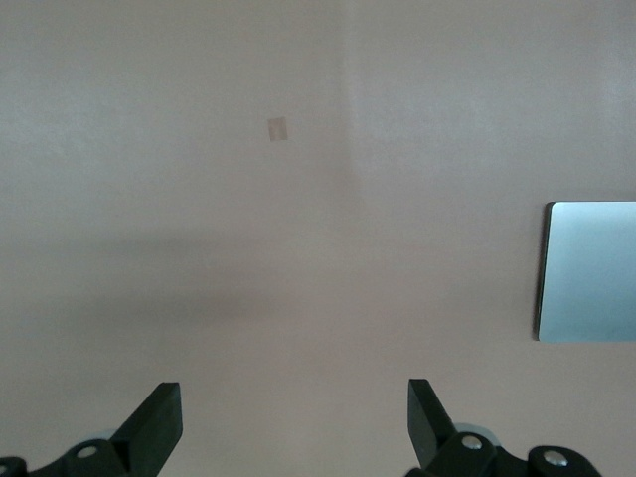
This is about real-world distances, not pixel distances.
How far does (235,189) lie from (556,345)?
20.81 inches

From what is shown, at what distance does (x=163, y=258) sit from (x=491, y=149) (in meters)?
0.476

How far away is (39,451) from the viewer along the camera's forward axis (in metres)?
0.585

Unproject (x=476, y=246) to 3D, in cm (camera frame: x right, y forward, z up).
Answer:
(22.1, 54.7, -0.6)

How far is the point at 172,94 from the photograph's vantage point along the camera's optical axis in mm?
496

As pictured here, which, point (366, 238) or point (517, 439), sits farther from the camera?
point (517, 439)

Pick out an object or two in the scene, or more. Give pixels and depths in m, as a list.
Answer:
- laptop (591,270): 0.556 m

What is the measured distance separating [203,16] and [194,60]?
54 millimetres

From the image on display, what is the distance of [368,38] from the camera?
0.490 m

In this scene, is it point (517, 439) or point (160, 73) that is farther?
point (517, 439)

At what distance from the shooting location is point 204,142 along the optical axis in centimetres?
50.9

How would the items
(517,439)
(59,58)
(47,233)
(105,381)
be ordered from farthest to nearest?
(517,439) → (105,381) → (47,233) → (59,58)

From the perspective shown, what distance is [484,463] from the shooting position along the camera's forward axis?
96mm

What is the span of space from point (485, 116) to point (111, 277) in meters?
0.560

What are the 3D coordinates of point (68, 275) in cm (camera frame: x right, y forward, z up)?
(-35.5, 53.6, -4.6)

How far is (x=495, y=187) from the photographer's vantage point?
53.2cm

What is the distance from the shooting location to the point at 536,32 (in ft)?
1.622

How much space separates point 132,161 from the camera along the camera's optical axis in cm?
51.0
